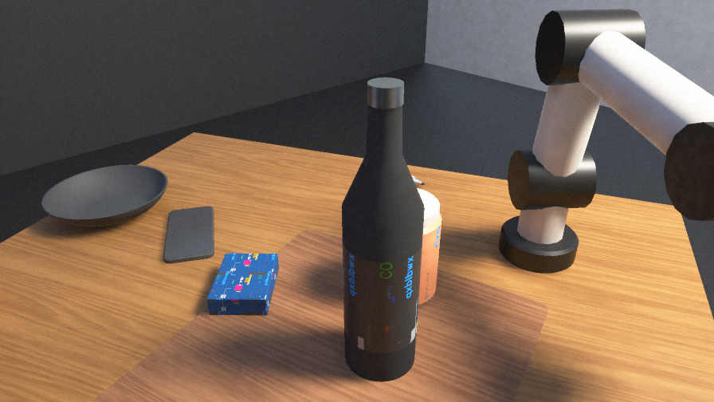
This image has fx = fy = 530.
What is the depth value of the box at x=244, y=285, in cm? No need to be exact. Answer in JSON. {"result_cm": 64}
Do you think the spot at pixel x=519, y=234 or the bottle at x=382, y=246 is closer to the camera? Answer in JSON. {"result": "bottle at x=382, y=246"}
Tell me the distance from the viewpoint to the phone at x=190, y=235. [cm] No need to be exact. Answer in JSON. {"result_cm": 77}
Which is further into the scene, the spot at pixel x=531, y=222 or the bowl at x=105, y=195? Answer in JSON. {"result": "bowl at x=105, y=195"}
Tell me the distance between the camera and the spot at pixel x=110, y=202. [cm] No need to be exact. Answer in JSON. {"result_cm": 87}
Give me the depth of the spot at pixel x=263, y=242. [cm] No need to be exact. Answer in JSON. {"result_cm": 77}
